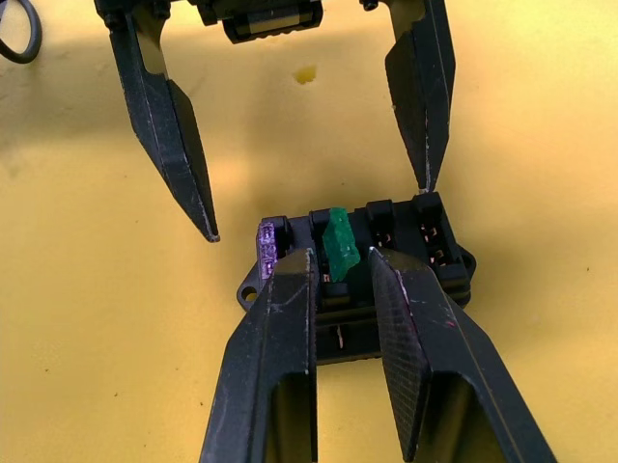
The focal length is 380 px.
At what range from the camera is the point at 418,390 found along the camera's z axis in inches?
2.44

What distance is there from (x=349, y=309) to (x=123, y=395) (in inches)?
3.31

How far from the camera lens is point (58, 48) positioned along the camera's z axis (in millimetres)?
226

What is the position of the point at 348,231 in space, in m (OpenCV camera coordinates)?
(0.012, 0.001, 0.116)

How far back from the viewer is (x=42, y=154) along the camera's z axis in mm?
186

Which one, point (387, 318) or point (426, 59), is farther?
point (426, 59)

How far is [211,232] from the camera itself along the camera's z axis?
0.119 m

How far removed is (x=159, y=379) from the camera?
12.8 centimetres

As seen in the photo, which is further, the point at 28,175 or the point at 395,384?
the point at 28,175

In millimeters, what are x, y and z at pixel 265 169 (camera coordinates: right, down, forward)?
(-19, -25, 165)

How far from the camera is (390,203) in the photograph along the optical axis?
0.124 metres

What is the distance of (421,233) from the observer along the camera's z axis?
4.74 inches

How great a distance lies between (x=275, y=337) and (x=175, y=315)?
0.086 metres

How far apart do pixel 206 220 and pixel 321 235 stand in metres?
0.036

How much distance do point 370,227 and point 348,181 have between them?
3.7 centimetres

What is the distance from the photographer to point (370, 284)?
0.111 m

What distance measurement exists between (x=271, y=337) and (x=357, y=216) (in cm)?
7.1

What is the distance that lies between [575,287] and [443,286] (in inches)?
2.18

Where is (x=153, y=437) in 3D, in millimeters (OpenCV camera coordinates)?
(-50, 67, 119)

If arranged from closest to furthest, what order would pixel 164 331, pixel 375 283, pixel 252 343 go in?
pixel 252 343 → pixel 375 283 → pixel 164 331

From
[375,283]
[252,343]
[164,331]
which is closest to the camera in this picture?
[252,343]

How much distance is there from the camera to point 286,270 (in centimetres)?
8.1
